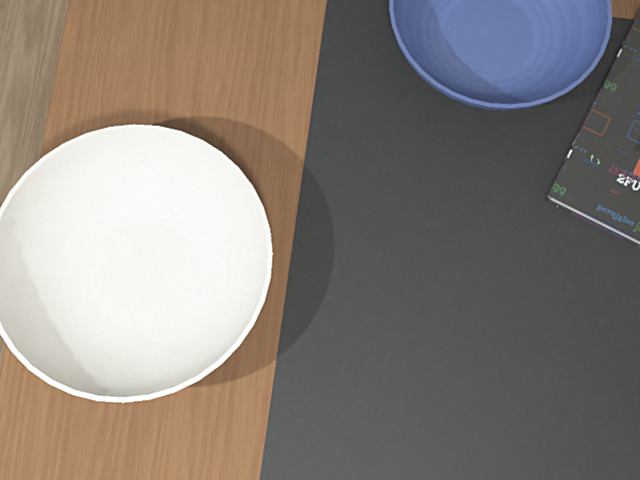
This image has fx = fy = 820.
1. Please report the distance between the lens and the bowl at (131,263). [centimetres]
Depth: 60.4 centimeters.
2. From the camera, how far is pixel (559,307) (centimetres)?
I'd say 60.0 centimeters.
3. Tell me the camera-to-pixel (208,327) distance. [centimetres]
58.1 centimeters or so.
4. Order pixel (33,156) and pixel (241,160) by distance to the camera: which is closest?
Pixel (241,160) sits closer.
